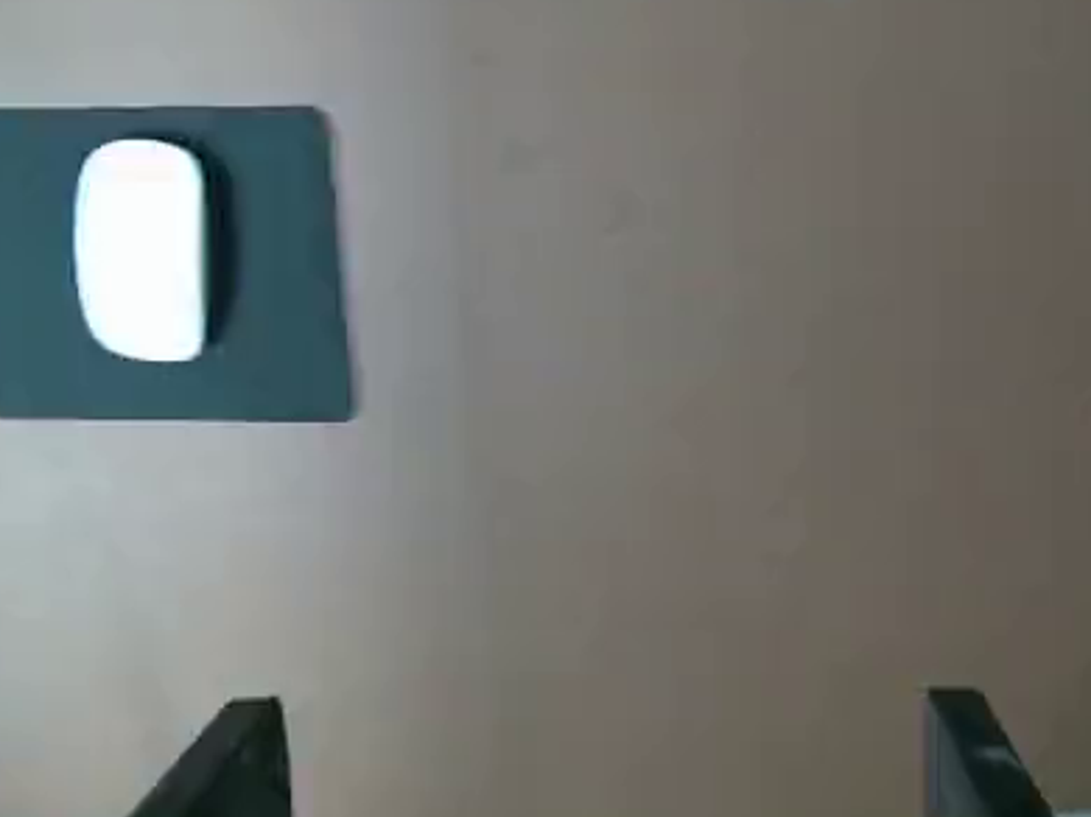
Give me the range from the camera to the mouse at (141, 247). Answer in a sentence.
The mouse at (141, 247) appears at a camera distance of 53.1 centimeters.
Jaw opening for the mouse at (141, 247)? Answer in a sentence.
Side to side, the width of the mouse at (141, 247) is about 6.8 centimeters.
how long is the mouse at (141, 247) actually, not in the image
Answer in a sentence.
The overall length of the mouse at (141, 247) works out to 11.1 centimeters.
